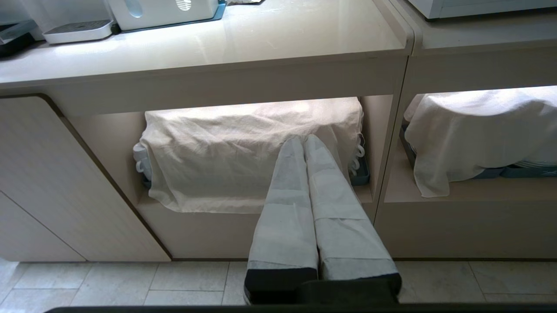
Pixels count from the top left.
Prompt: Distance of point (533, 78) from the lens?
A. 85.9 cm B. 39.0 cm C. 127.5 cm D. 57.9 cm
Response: D

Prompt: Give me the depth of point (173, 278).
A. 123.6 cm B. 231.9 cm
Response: A

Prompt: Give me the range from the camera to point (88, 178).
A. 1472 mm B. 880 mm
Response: B

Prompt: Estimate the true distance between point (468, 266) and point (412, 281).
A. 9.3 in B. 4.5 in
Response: A

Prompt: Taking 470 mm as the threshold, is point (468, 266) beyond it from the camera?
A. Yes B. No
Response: A

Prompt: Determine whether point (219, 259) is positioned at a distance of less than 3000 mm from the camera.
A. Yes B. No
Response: A

